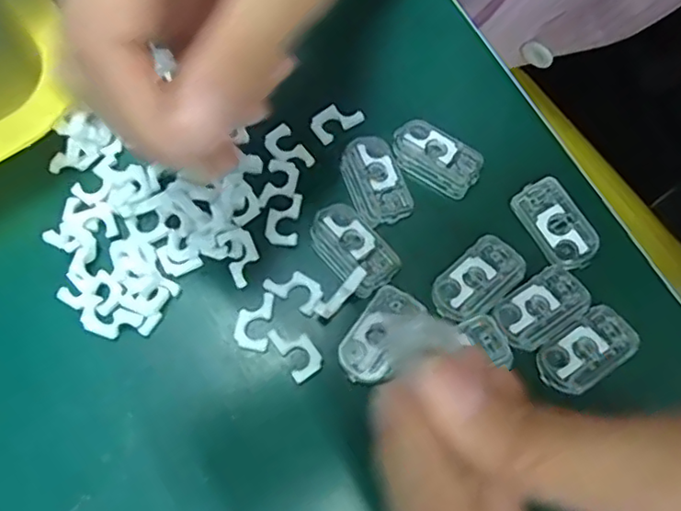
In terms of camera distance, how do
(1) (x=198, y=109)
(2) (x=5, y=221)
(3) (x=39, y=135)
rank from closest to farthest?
(1) (x=198, y=109), (3) (x=39, y=135), (2) (x=5, y=221)

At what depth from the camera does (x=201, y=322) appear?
0.220 m

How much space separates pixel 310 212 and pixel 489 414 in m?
0.131

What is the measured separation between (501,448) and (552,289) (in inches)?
4.90

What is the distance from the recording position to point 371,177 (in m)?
0.234

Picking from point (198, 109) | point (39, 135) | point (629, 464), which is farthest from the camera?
point (39, 135)

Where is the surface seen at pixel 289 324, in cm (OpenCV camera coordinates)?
(-1.9, 2.6, 21.9)

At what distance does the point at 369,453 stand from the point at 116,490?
3.44 inches

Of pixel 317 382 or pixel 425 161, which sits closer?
pixel 317 382

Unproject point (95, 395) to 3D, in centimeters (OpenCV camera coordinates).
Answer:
(-8.7, 5.0, 21.0)

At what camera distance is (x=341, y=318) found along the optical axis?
0.725 ft

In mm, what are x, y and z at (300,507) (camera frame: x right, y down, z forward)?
(-14, 86, 201)

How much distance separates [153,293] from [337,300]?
0.225 ft

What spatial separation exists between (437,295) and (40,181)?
16.4 cm

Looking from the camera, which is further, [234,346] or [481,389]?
[234,346]

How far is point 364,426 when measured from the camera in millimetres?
208

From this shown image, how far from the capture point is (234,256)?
22.5cm

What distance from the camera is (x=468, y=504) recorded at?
0.101 metres

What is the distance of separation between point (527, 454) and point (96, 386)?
157mm

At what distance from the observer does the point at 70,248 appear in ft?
0.735

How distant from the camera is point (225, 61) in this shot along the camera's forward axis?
0.144 m

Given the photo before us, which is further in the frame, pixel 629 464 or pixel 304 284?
pixel 304 284

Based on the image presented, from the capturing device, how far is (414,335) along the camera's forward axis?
0.216 meters
